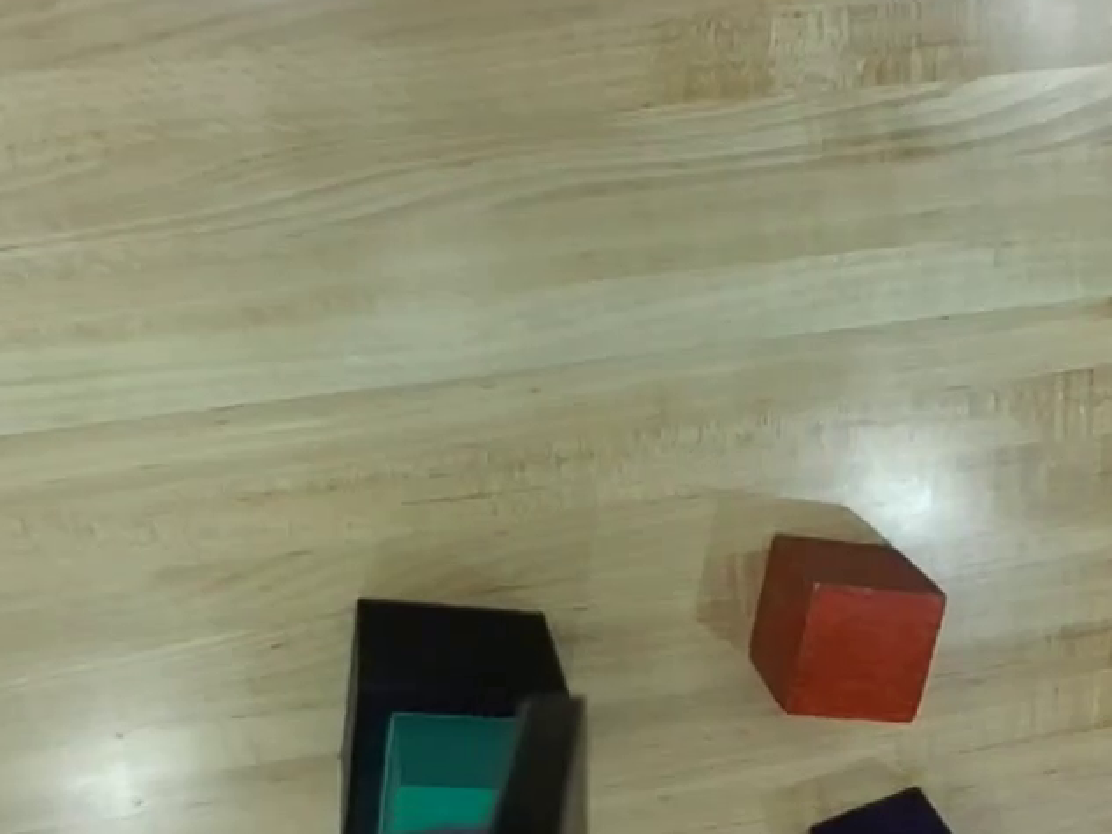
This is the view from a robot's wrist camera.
Query: What does the red cube at pixel (863, 641) measure across? Round it.
Result: Something like 3 inches.
Query: Guess how far the green cube at pixel (445, 775) is from the lens. Round it.
Result: Approximately 15 inches.
